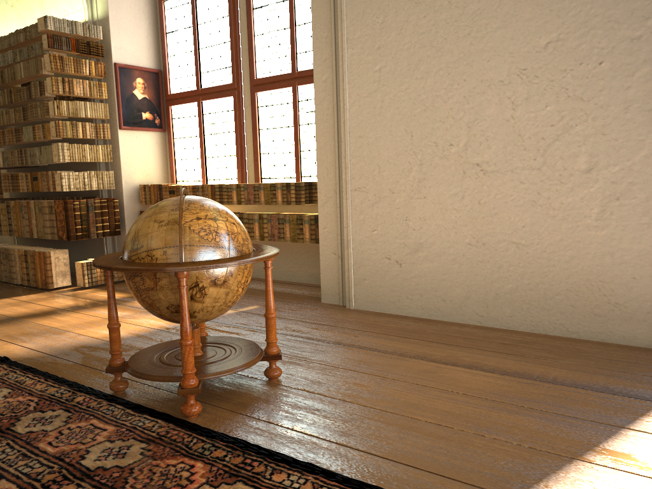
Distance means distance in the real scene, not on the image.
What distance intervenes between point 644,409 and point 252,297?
476 centimetres

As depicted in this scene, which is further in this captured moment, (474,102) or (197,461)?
(474,102)

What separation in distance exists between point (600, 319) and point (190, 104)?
6.81 meters

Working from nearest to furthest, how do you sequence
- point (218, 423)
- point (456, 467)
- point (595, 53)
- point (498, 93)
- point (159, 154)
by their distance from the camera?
point (456, 467) < point (218, 423) < point (595, 53) < point (498, 93) < point (159, 154)

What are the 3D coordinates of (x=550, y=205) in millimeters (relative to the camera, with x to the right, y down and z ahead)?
(1984, -440, 4989)

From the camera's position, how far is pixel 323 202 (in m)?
6.58

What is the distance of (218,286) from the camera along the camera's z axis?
3697 mm

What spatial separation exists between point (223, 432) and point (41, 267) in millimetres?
5923

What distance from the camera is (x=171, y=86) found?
920cm

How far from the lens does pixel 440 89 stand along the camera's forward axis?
5455 mm

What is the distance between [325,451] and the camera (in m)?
3.08

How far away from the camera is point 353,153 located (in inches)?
242

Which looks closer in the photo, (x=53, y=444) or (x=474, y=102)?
(x=53, y=444)

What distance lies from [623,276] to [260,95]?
541 centimetres

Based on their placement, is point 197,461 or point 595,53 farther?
point 595,53

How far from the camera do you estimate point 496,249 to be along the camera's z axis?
17.5ft

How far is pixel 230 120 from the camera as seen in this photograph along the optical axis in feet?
27.9

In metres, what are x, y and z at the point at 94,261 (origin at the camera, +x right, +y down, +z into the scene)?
(-1.54, 0.04, 3.76)

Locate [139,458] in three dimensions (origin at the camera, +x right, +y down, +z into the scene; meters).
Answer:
(-1.00, 1.08, 3.03)

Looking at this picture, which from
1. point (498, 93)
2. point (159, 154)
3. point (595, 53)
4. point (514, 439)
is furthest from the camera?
point (159, 154)

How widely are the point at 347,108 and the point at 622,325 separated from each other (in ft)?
11.2

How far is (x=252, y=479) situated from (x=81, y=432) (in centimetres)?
125

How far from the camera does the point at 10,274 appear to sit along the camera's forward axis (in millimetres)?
8658
